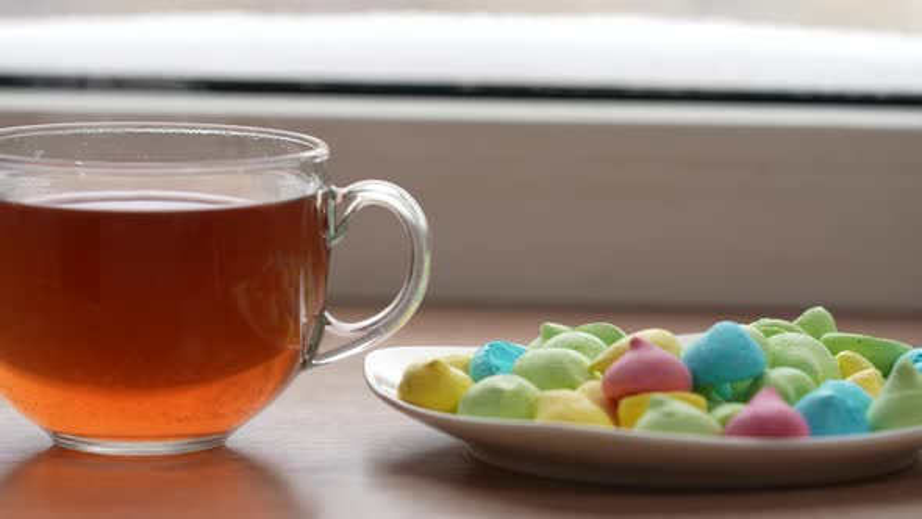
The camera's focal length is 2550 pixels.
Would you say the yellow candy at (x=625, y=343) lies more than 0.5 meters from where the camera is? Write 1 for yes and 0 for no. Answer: 1
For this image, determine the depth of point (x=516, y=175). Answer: Roughly 99.5 centimeters.
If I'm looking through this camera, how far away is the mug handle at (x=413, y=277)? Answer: 72.0 centimeters, roughly.
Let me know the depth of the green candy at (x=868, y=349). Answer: Close to 74.9 centimeters.
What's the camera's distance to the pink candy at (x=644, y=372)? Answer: 67.2 centimeters or so.
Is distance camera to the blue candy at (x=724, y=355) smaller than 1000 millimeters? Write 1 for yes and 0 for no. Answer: 1
